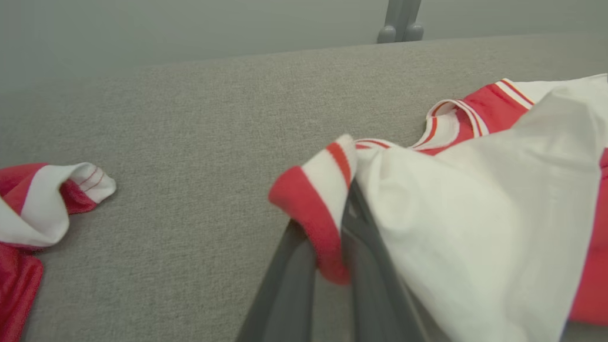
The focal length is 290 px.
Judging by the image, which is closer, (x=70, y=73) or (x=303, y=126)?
(x=303, y=126)

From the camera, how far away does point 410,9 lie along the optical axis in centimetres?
58.2

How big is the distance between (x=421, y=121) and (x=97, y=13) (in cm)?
57.0

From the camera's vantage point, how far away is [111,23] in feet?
1.681

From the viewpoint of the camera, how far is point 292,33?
0.580 meters

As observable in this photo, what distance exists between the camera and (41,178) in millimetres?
174

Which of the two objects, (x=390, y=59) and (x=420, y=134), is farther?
(x=390, y=59)

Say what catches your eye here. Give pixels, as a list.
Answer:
- cuff [322, 200]

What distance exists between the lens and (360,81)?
0.279 metres

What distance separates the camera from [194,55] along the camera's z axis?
584 millimetres

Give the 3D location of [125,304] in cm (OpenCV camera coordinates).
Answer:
(-9.8, 7.3, 16.1)

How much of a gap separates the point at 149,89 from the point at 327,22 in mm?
417

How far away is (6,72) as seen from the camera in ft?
1.786

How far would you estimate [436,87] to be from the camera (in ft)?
0.884

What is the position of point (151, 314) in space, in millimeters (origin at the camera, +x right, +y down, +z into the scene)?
(-82, 77, 157)

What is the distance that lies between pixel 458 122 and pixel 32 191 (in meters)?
0.289

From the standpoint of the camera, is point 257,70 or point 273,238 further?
point 257,70

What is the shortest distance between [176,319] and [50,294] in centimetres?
7.7
